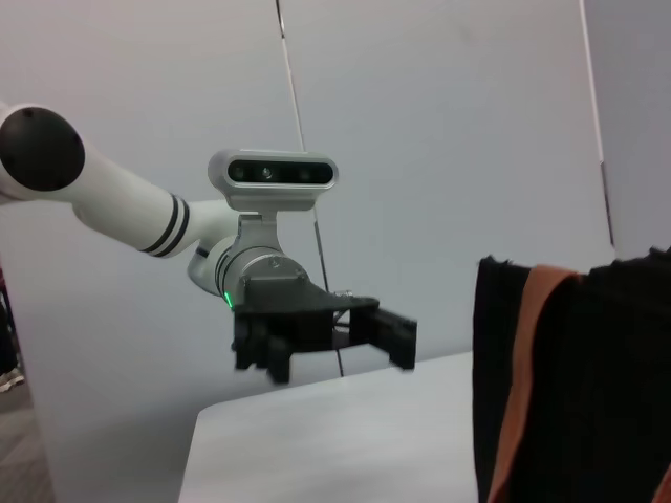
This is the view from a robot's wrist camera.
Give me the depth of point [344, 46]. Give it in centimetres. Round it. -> 84 cm or so.
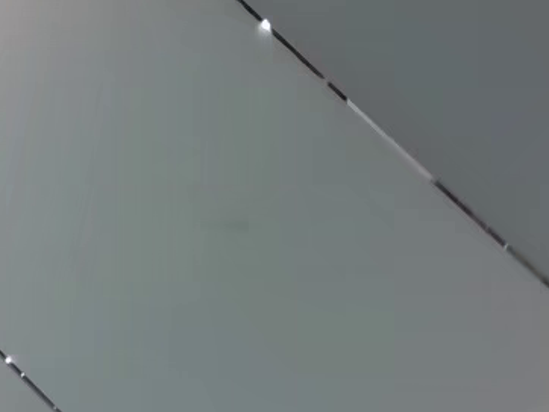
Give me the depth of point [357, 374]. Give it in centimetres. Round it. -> 85 cm or so.
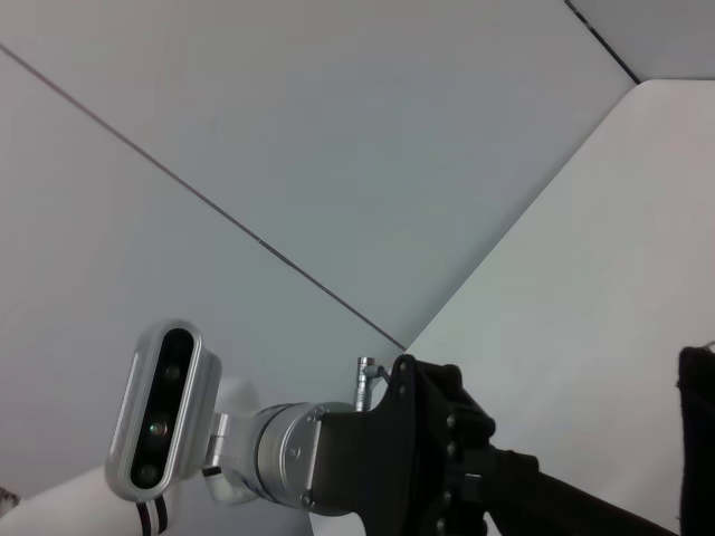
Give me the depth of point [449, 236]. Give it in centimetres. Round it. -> 79 cm or so.
